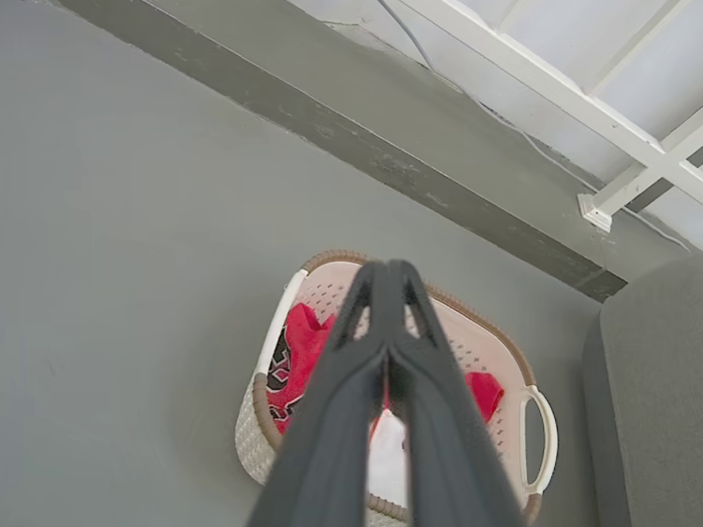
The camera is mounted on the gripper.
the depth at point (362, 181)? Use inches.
31.0 in.
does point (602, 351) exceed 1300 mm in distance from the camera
Nope.
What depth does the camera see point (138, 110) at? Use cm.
65.1 cm.
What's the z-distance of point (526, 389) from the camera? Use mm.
509 mm.
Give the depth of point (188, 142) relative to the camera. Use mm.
661 mm.
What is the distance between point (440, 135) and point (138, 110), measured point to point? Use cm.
48.5 cm.
